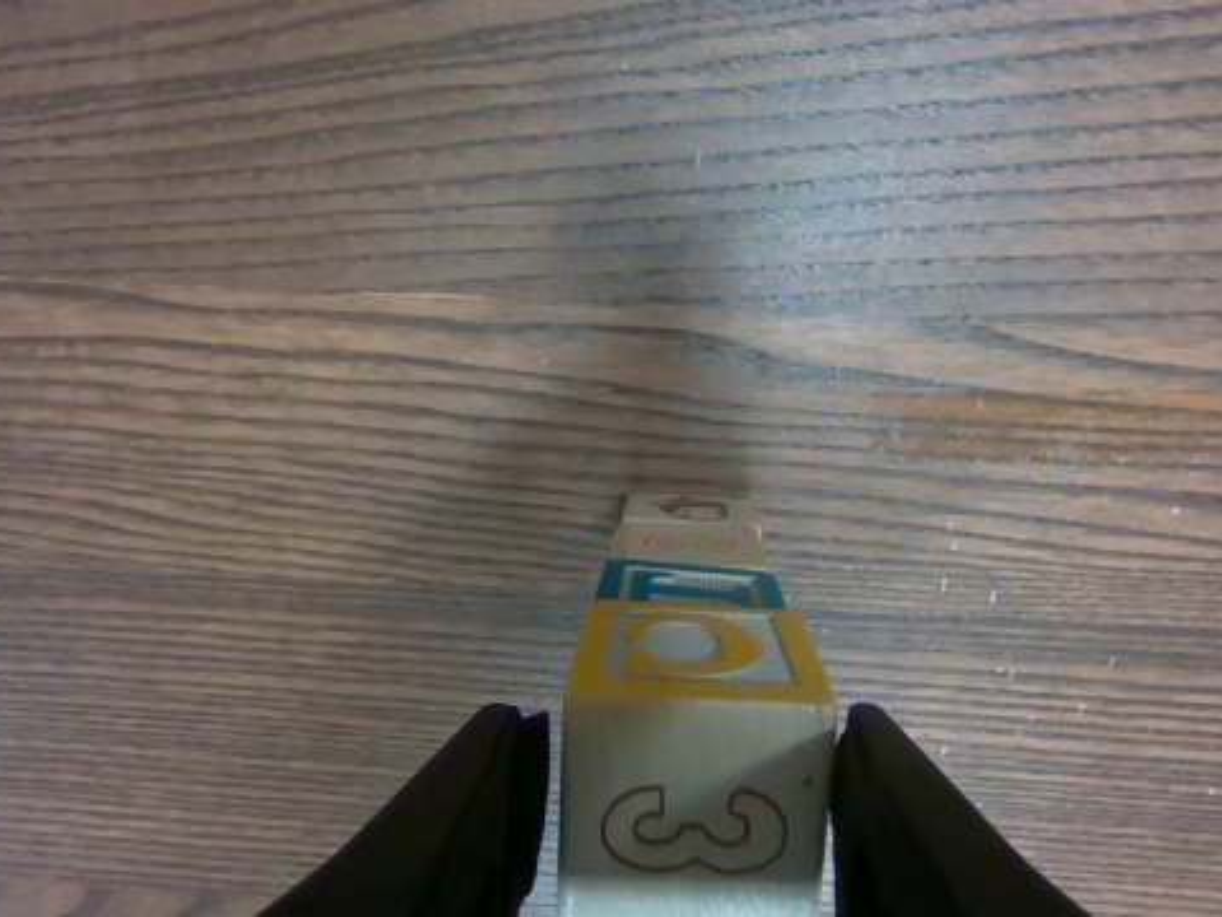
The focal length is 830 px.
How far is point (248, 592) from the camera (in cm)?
21.2
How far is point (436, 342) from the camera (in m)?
0.201
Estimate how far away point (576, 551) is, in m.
0.208
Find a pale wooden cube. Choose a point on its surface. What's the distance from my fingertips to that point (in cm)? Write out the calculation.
Where the fingertips would meet: at (654, 753), depth ≈ 9.5 cm
Pale wooden cube: at (701, 699), depth ≈ 8.4 cm
Forward = object depth − fingertip depth = 8.4 − 9.5 = -1.1 cm
Right of the fingertips ≈ 0.5 cm
Down from the fingertips ≈ -0.9 cm
Total distance = √(forward² + right² + down²) = √((-1.1)² + 0.5² + (-0.9)²) = 1.5 cm
